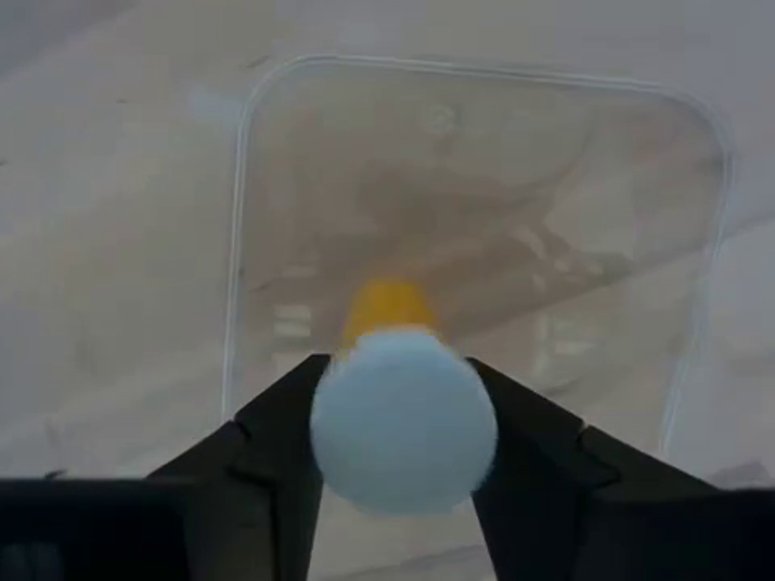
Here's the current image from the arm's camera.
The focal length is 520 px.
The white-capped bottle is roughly 1.1 inches across.
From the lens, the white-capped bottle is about 2.9 inches away.
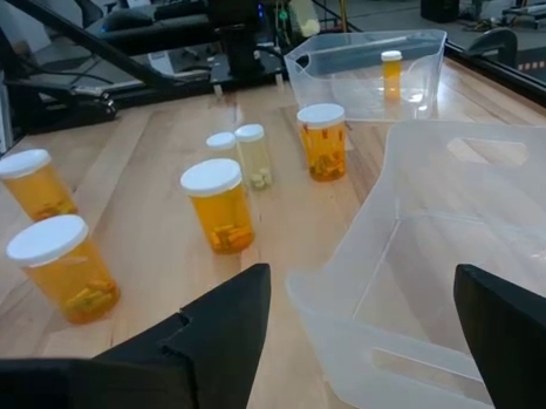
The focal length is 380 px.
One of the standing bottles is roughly 1.5 inches across.
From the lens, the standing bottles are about 11.0 inches away.
